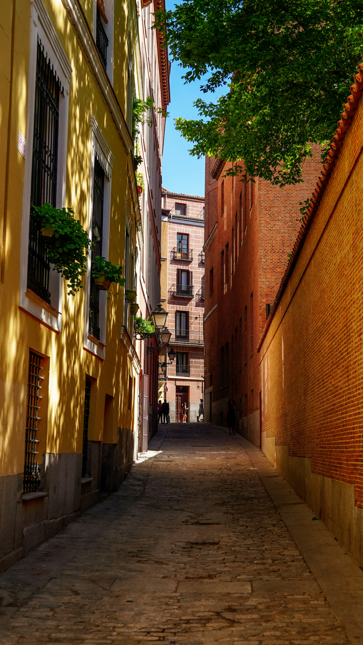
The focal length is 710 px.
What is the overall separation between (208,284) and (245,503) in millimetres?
35285

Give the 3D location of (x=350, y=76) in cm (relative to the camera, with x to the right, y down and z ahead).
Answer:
(312, -454, 1298)

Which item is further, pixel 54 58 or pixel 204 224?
pixel 204 224

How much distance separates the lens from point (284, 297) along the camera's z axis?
15384 millimetres

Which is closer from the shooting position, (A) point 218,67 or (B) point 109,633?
(B) point 109,633

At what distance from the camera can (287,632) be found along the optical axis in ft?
16.8

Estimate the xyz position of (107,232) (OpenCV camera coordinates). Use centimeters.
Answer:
(-128, -155, 1216)

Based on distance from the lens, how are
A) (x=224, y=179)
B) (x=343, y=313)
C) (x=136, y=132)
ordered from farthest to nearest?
(x=224, y=179), (x=136, y=132), (x=343, y=313)

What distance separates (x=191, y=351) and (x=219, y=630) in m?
51.1

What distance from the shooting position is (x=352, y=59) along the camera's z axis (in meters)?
12.9

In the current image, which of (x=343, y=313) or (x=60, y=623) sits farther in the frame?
(x=343, y=313)

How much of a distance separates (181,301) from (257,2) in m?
45.6

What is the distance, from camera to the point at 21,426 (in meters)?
6.87

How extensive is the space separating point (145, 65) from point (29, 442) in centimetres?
1755

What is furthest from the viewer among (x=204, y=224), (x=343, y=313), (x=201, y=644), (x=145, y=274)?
(x=204, y=224)

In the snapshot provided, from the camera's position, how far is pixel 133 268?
1792cm

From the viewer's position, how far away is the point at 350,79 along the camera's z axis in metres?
12.9

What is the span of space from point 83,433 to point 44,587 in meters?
4.34

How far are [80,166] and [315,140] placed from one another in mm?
7254

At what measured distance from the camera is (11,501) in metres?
6.40

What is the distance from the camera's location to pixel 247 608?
18.8ft

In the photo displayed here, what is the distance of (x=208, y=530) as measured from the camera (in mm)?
9442

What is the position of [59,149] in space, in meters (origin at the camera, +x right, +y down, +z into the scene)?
(-1.53, -2.16, 8.77)
